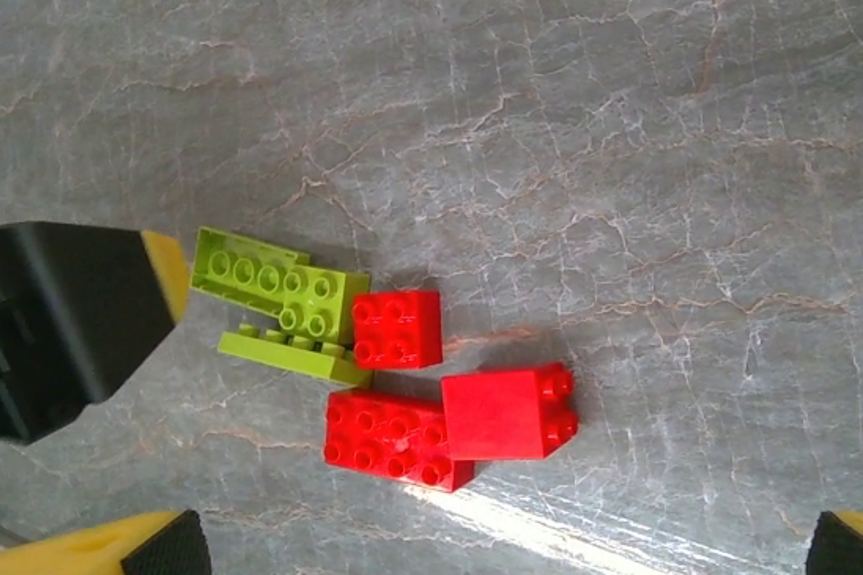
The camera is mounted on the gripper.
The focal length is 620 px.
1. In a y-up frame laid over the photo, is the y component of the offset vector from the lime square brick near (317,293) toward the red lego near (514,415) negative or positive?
negative
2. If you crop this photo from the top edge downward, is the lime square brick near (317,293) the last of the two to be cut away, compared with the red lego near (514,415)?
no
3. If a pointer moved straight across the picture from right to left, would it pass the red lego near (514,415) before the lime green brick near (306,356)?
yes
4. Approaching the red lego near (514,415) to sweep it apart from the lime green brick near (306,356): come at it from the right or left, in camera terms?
left
